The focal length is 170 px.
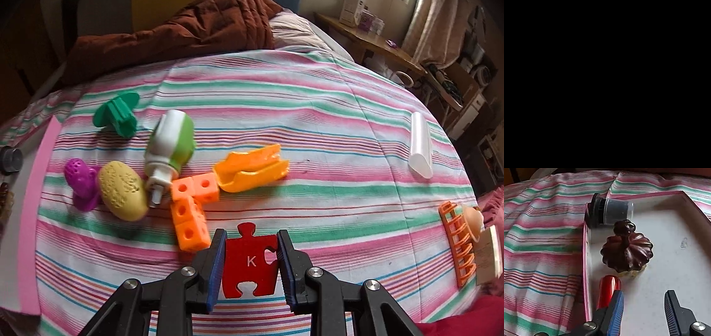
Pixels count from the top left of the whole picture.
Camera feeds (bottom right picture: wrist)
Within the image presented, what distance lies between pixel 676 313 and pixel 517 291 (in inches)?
9.05

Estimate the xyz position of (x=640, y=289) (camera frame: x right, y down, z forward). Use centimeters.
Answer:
(3.8, 4.5, 19.3)

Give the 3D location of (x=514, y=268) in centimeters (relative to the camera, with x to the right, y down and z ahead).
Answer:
(-16.5, 2.7, 26.0)

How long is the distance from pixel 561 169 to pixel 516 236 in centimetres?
78.3

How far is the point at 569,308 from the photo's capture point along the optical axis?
18.6 cm

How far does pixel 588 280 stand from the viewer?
19.6 centimetres

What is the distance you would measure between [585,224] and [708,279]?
192 mm

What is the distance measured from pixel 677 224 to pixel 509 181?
3.887 feet

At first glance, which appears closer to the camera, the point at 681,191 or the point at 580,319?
the point at 580,319

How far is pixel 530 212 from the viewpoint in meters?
0.37

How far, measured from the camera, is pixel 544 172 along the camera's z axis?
65.6cm

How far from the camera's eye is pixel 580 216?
1.048 ft

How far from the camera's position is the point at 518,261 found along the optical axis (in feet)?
0.89

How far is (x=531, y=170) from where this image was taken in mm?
1156

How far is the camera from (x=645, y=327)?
0.16 meters

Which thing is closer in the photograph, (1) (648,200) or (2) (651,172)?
(1) (648,200)

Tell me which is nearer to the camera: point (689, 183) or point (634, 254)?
point (634, 254)
